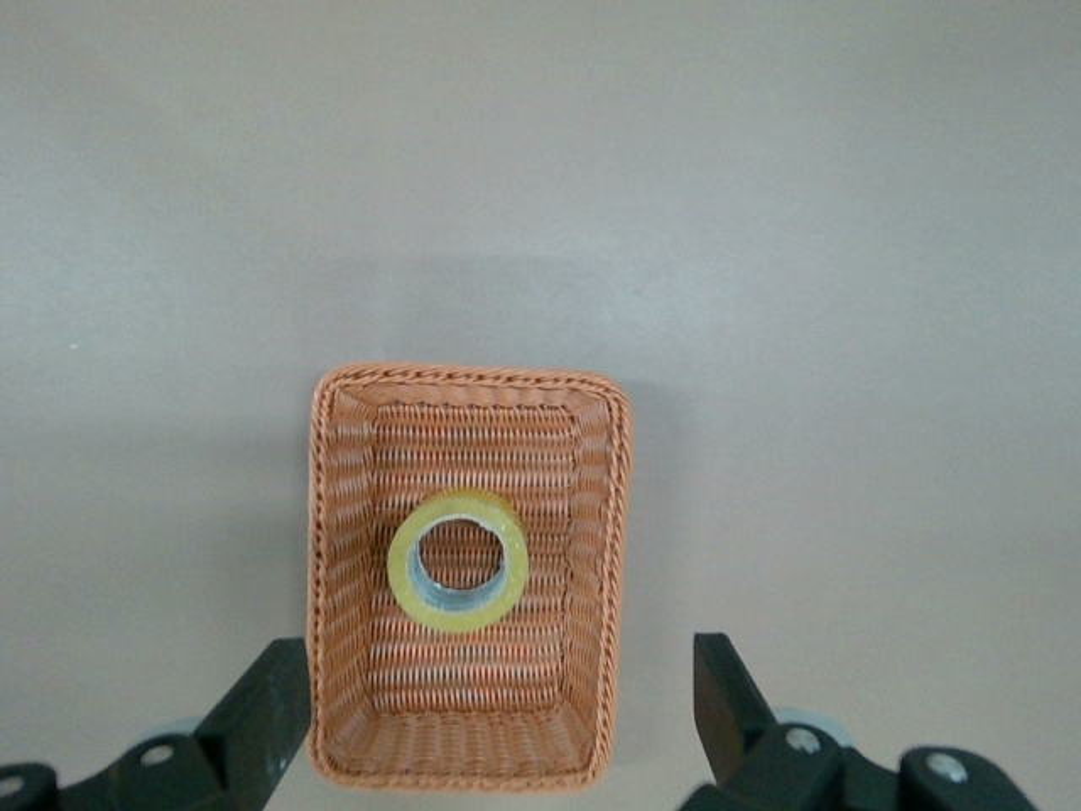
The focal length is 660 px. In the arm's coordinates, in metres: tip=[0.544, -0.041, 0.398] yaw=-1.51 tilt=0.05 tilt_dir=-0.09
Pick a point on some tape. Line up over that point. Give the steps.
Tape: at (441, 607)
Going straight down, the gripper lands at: (523, 448)
Gap right in the image ≈ -0.067 m
Gap up in the image ≈ -0.123 m
Image right, in the arm's axes = (cos(yaw), sin(yaw)) = (cos(-1.51), sin(-1.51)) = (0.061, -0.998)
Image up, in the arm's axes = (-sin(yaw), cos(yaw)) = (0.998, 0.061)
Move = gap right × image right + gap up × image up = -0.067 × (0.061, -0.998) + (-0.123) × (0.998, 0.061) = (-0.127, 0.059) m
Goal = tip + move = (0.544, -0.041) + (-0.127, 0.059) = (0.417, 0.018) m
Distance to move = √((-0.127)² + 0.059²) = 0.140 m
Already lined up (within 0.02 m)? 0.140 ≥ 0.02, so no
